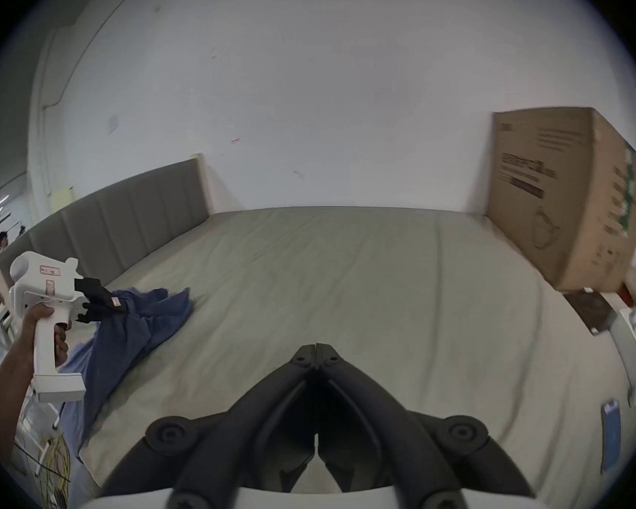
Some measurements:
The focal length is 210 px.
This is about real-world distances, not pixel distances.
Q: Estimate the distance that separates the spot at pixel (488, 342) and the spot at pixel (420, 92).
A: 36.6 inches.
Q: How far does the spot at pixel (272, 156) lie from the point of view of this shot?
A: 37.5 inches.
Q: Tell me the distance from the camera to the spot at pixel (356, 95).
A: 28.8 inches.
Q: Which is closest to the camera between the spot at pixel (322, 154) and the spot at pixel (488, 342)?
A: The spot at pixel (488, 342).
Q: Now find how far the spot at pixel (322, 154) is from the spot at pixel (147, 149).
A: 50.2 inches.
